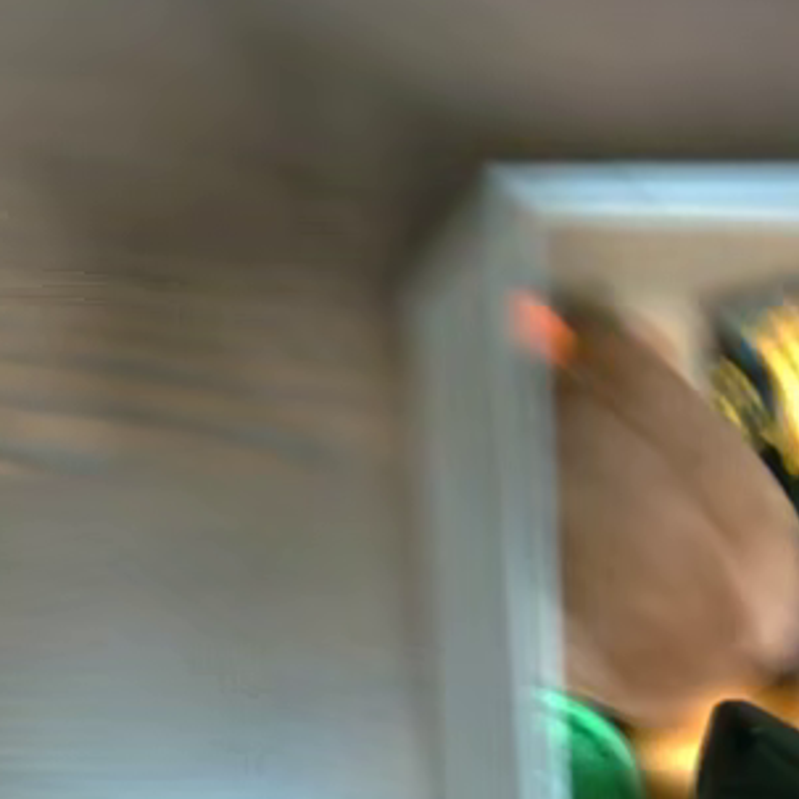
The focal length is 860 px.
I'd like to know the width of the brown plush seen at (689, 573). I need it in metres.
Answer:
0.060 metres.
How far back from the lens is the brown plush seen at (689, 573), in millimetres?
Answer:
207 millimetres.
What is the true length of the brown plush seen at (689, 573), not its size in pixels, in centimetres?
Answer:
8.7 centimetres.
